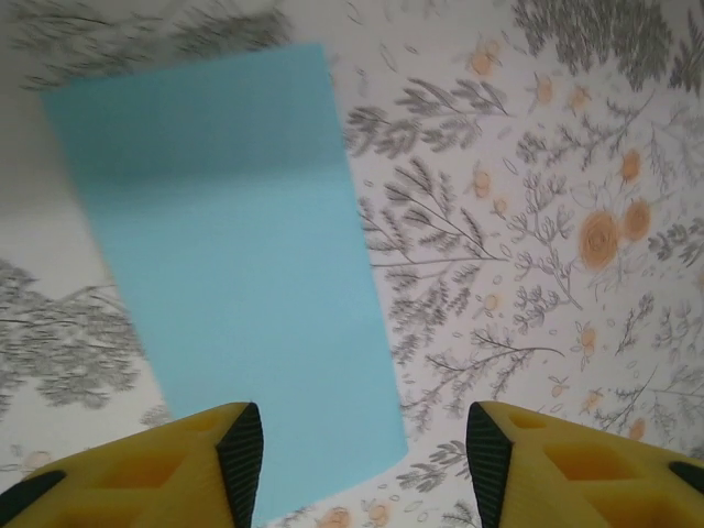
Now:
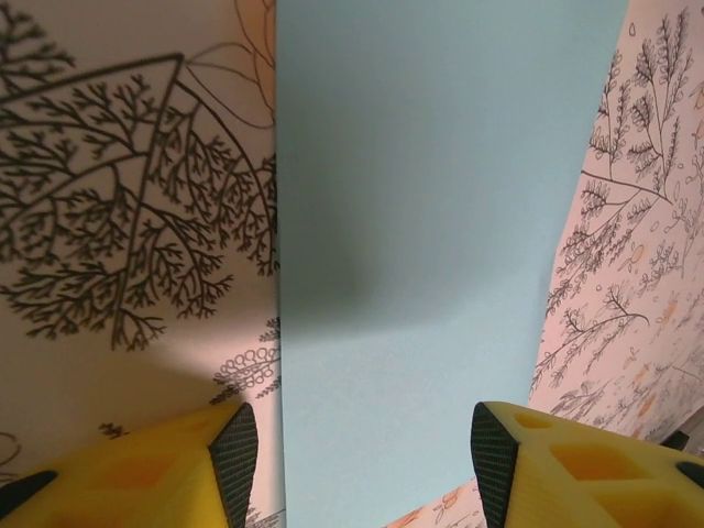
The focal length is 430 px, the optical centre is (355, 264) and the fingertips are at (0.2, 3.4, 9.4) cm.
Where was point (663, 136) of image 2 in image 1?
[454, 223]
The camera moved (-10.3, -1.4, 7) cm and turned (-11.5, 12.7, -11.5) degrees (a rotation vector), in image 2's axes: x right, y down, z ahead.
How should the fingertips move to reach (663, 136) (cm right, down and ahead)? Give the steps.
Same point in image 1: (454, 223)
Lens distortion: small
Corrected for the turn = (454, 223) rotated by (11.5, -12.7, 11.5) degrees = (374, 147)
Disparity in x = 374 - 663 = -289 px
Pixels from centre = 374 - 355 = 19 px
Depth = (focal length · move right - pixels from centre · move ahead) / disparity = (430 · (-10.3) - 19 · 7) / (-289) = (-4429 - 133) / (-289) = -4562 / (-289) = 15.8 cm
Right of the camera ≈ 11.5 cm
Down from the camera ≈ -4.8 cm
From the fingertips = (right, down, depth) - fingertips = (11.5, -4.8, 15.8) - (0.2, 3.4, 9.4) = (11.3, -8.2, 6.4) cm
Would the fingertips close on that exact spot? no
